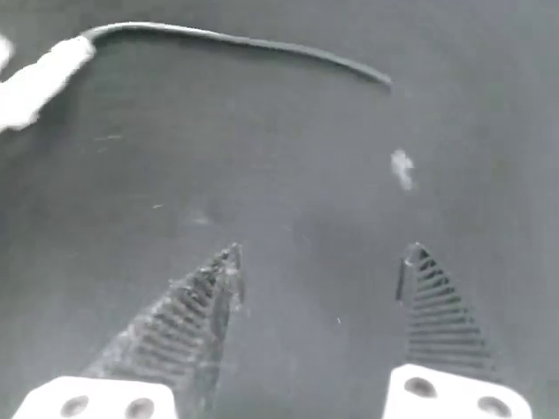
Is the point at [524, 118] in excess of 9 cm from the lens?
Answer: yes
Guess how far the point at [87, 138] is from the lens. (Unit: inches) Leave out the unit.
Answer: 6.4
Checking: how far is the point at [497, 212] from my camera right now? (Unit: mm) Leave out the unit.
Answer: 199
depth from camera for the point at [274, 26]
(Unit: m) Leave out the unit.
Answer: 0.168
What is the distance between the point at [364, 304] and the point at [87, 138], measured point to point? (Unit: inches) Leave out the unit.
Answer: 5.7
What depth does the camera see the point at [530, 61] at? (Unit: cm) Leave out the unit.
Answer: 19.0
